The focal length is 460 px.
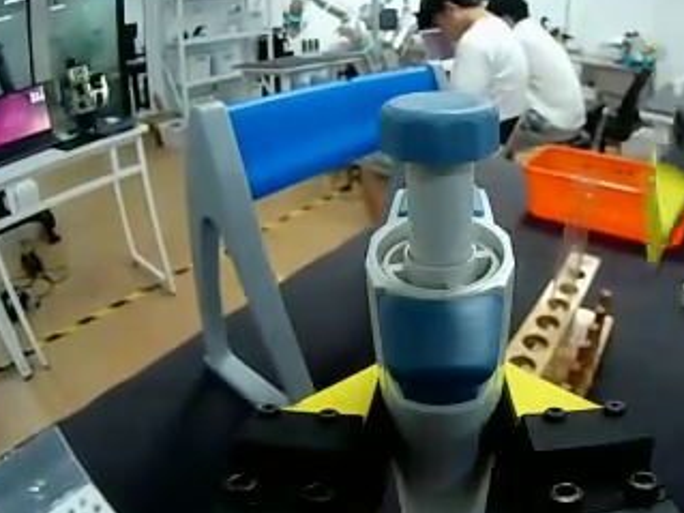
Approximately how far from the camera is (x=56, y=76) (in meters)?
4.440

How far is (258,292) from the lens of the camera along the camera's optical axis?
31.7cm

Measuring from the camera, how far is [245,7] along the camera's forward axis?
14.557 feet

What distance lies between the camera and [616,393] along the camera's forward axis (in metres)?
0.368

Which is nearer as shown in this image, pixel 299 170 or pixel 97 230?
pixel 299 170

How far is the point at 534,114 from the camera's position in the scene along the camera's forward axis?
2078 mm

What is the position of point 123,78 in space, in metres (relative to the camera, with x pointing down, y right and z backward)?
(-2.104, -2.902, -5.033)

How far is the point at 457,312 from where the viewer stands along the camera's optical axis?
0.258 ft

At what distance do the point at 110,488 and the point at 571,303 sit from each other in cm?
44.2

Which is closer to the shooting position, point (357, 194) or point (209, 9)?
point (357, 194)

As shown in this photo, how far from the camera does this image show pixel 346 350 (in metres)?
0.476

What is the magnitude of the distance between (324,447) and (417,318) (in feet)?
0.099

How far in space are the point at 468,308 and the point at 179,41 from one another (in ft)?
15.335

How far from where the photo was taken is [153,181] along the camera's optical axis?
10.835ft

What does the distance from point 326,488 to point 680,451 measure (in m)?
0.381

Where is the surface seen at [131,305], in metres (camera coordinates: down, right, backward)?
(0.242, -0.960, -1.909)

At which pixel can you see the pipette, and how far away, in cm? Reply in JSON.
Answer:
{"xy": [440, 305], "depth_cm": 7.9}

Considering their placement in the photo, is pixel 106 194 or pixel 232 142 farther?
pixel 106 194
